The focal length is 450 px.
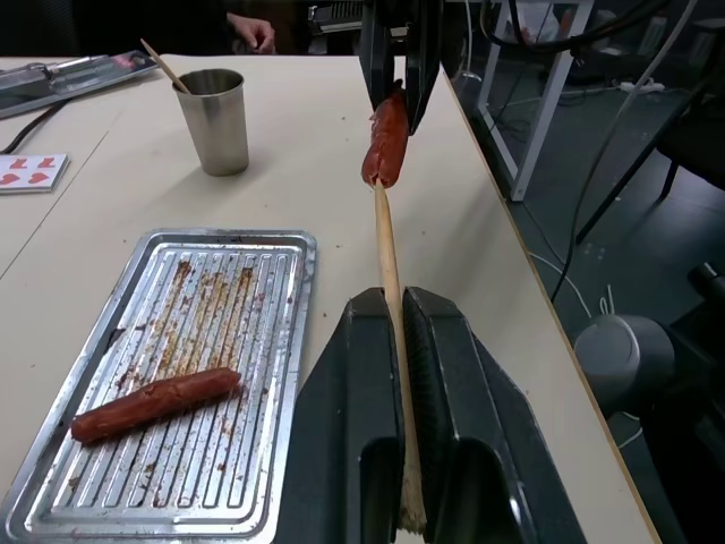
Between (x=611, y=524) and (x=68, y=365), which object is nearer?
(x=611, y=524)

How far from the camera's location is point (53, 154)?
0.470 meters

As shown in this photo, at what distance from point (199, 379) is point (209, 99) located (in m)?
0.253

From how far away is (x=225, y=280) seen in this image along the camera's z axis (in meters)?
0.330

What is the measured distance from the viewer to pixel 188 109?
0.394 meters

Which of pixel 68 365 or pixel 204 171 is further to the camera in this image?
pixel 204 171

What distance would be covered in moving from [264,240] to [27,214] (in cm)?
22.8

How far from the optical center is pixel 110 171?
0.448 metres

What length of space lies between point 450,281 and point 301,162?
0.215 meters

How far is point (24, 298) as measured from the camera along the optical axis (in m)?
0.323

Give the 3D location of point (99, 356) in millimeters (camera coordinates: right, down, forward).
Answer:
(-165, 52, 282)

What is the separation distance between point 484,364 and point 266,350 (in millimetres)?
230

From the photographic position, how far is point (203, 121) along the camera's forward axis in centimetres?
39.8

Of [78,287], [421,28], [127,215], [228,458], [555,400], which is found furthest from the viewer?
[127,215]

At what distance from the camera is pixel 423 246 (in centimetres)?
36.9

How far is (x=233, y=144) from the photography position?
1.386ft

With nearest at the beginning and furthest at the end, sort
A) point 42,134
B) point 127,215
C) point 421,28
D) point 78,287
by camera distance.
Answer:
point 421,28, point 78,287, point 127,215, point 42,134

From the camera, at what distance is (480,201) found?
0.418 metres

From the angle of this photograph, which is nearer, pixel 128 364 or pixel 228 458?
pixel 228 458

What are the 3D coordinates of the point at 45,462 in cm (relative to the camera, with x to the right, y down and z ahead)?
(-16.6, 10.0, 23.4)

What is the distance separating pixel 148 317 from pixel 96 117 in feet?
1.195

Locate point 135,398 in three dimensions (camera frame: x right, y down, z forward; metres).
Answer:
(-0.121, 0.067, 0.241)

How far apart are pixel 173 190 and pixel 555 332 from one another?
357 millimetres
